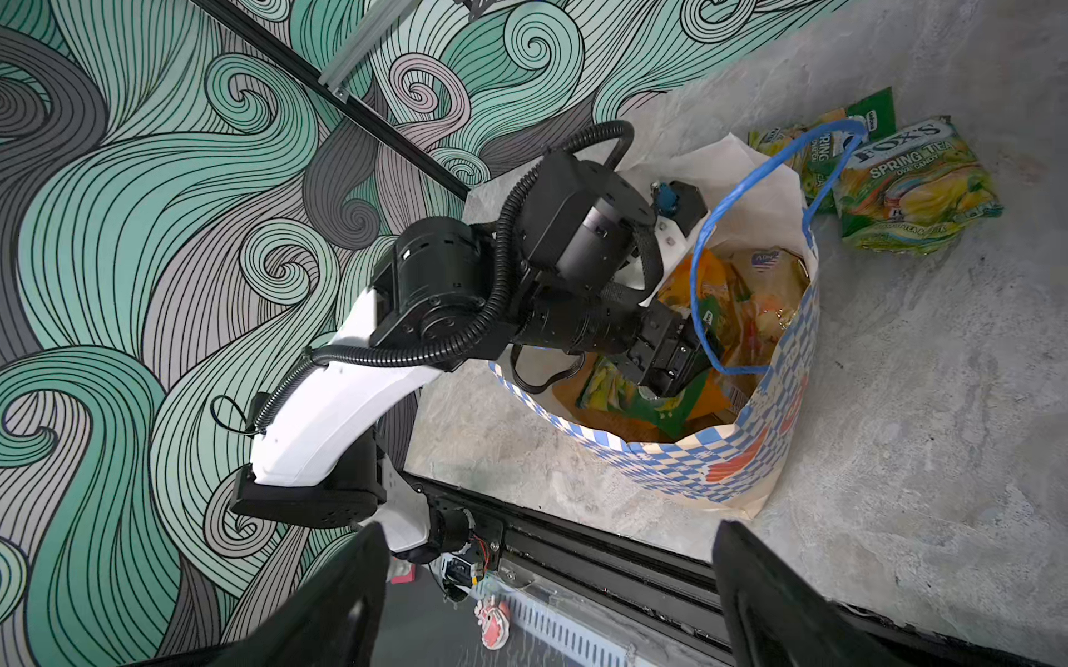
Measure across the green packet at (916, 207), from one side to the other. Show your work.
Actual size ≈ 12.7 cm
Edges: (888, 136), (934, 250)
Size in the image = √((934 - 888)² + (250 - 136)²) = 123 px
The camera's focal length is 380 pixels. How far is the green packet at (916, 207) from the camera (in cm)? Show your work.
Distance from the camera = focal length · actual size / size in the image = 380 · 12.7 / 123 = 39.2 cm
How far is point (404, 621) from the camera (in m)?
0.709
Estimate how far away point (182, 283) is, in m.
0.647
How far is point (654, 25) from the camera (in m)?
0.625
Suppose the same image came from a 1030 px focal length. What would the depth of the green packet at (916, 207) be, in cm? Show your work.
Distance from the camera = focal length · actual size / size in the image = 1030 · 12.7 / 123 = 106.3 cm
